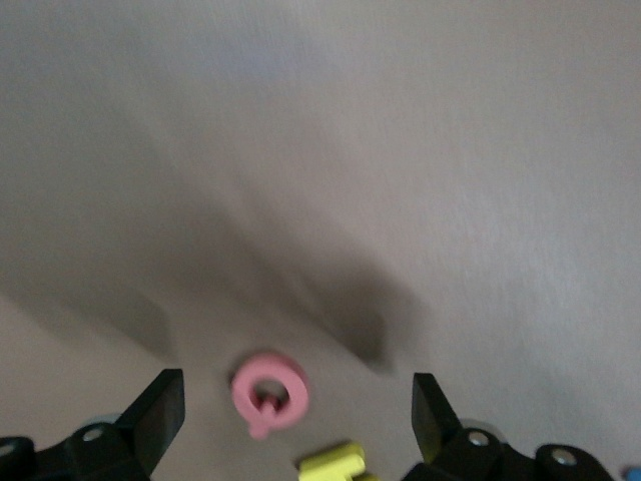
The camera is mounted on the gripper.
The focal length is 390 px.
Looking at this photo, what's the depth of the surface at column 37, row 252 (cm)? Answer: Close to 16.1cm.
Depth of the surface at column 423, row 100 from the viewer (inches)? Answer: The depth is 5.5in.
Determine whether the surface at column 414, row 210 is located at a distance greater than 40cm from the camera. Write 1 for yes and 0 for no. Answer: 0
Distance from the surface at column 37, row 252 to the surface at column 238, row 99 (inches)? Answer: Roughly 4.2in.
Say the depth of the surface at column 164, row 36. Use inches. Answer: Roughly 5.5in.
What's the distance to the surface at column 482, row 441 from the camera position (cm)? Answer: Its depth is about 10.2cm.
